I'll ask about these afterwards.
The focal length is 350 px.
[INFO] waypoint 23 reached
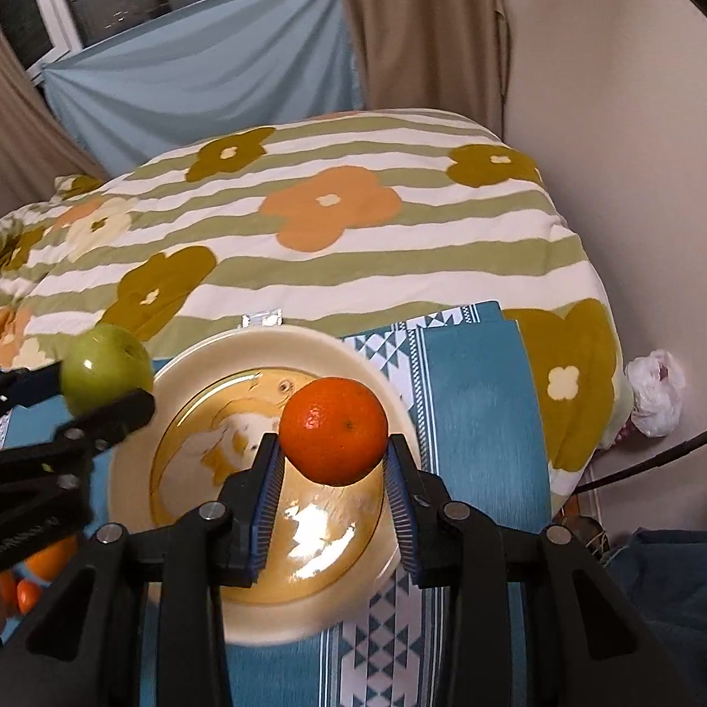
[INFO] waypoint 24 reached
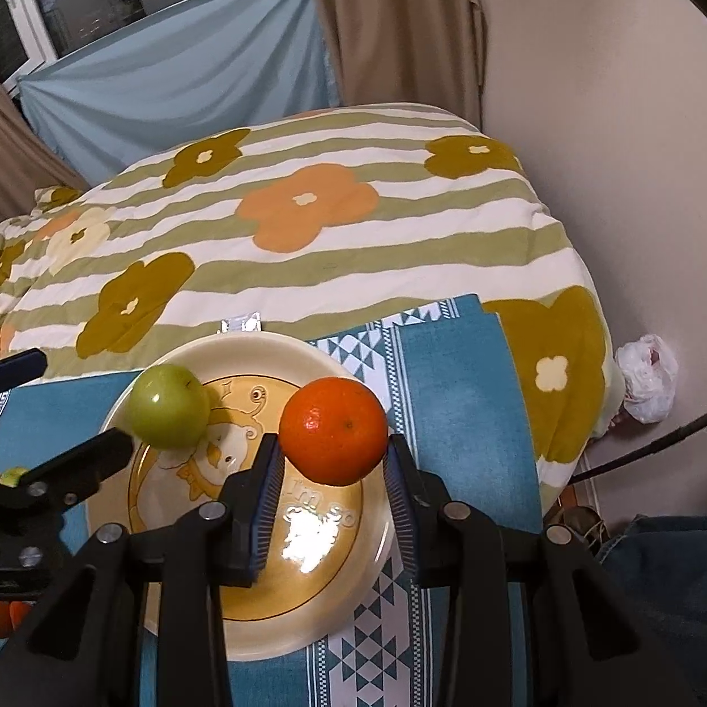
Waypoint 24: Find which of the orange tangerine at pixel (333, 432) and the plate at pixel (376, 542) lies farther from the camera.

plate

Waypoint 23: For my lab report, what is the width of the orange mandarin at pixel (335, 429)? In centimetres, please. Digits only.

3.4

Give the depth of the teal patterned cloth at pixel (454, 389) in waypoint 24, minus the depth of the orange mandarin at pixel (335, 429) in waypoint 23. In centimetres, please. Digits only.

10.5

